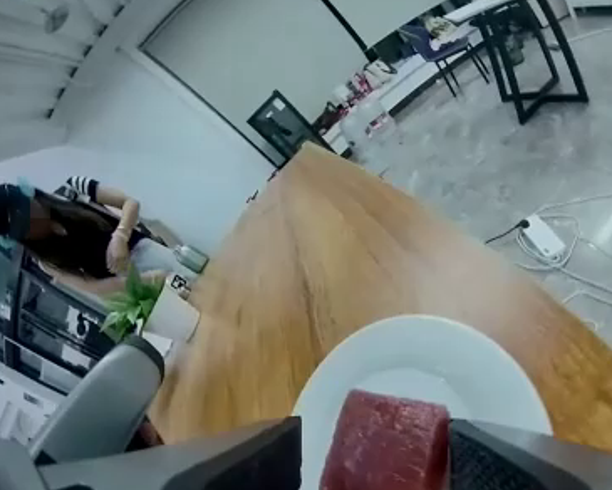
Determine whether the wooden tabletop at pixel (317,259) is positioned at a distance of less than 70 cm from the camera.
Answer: Yep
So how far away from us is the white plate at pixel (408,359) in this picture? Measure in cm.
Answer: 12.1 cm
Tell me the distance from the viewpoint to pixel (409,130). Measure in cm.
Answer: 238.6 cm
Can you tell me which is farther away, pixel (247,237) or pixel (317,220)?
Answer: Pixel (247,237)
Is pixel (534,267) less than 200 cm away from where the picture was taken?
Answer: Yep
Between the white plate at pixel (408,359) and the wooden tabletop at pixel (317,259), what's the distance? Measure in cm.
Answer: 17.6 cm
